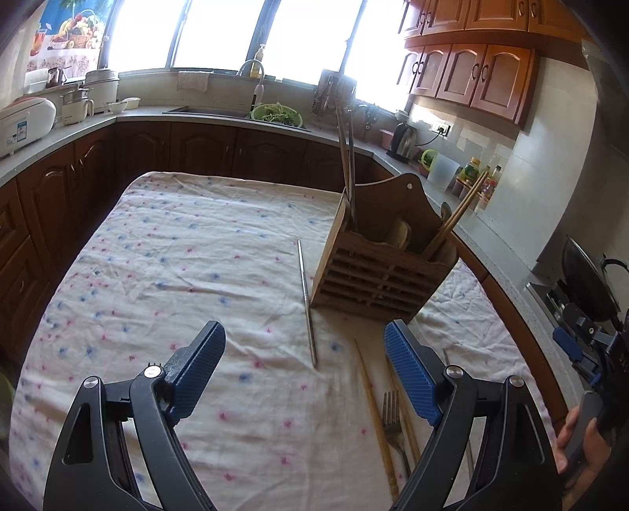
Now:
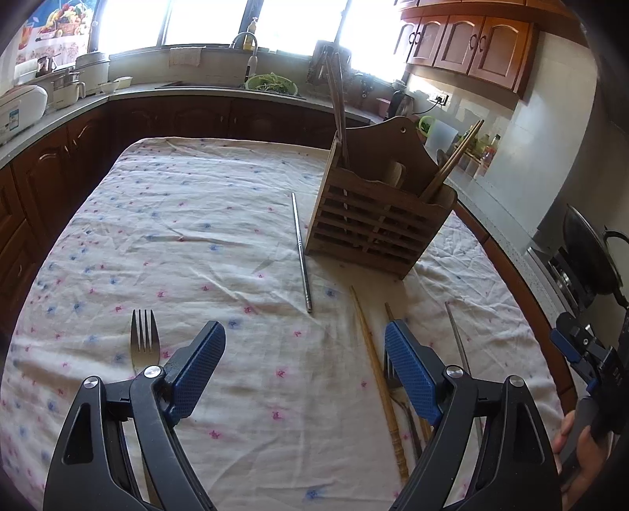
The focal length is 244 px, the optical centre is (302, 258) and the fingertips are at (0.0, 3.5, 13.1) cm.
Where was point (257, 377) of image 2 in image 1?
[266, 428]
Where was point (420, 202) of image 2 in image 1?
[423, 261]
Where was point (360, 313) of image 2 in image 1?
[362, 365]
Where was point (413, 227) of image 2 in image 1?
[415, 283]
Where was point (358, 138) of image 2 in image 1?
[366, 197]
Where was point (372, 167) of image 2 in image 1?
[378, 224]
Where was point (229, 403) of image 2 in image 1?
[241, 450]
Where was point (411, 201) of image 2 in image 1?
[415, 261]
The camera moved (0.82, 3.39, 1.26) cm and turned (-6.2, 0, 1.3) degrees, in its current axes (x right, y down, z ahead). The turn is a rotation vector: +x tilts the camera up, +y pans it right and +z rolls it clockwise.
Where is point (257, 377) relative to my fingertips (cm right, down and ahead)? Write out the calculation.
In image 1: (266, 428)
Lens distortion: too large to triangulate
Estimated depth ≈ 17.7 cm
Right of the camera ≈ -3.6 cm
Down from the camera ≈ 9.7 cm
Offset = (right, down, depth) − fingertips = (-3.6, 9.7, 17.7) − (0.0, 3.5, 13.1) = (-3.6, 6.2, 4.6) cm
If I closed now, would that point be between the fingertips? no
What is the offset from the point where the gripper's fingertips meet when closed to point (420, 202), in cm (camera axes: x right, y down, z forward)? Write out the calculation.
In image 1: (423, 261)
Lens distortion: too large to triangulate
Estimated depth ≈ 23.3 cm
Right of the camera ≈ 12.5 cm
Down from the camera ≈ -6.0 cm
Offset = (right, down, depth) − fingertips = (12.5, -6.0, 23.3) − (0.0, 3.5, 13.1) = (12.5, -9.5, 10.2) cm
If I closed now, would that point be between the fingertips? no
